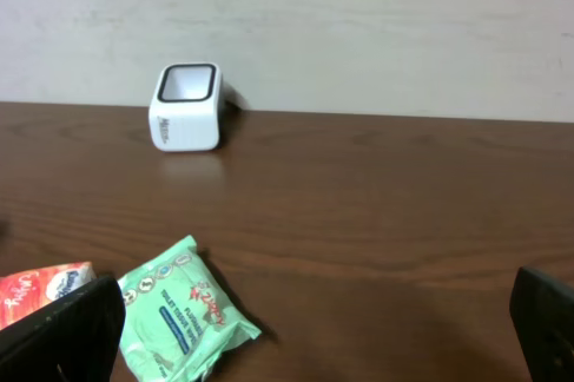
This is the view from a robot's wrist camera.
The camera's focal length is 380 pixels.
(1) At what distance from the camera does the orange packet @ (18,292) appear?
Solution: 27.1 centimeters
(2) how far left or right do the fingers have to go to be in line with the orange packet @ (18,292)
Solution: left by 21.2 centimeters
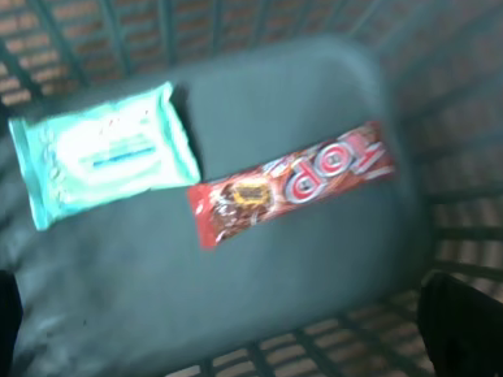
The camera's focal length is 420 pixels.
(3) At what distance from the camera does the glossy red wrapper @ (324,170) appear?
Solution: 34.6 centimeters
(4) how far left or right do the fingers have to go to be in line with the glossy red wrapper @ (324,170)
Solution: right by 8.9 centimeters
